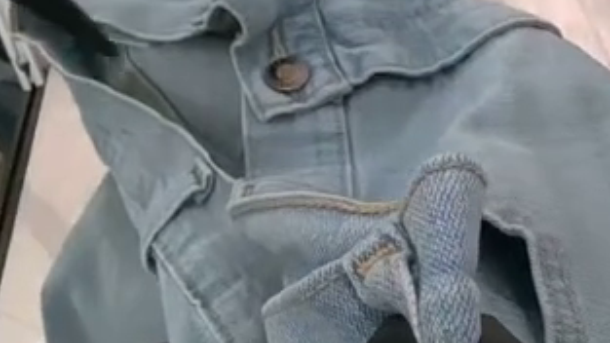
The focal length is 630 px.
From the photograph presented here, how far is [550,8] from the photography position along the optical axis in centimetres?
38.3

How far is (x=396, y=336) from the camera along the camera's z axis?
0.092 meters

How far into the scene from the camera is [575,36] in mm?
364

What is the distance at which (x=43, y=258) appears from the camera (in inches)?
17.33

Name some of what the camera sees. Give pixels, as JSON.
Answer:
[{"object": "jeans", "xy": [437, 266]}]

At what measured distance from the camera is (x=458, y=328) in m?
0.090

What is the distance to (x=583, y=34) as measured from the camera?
1.187ft
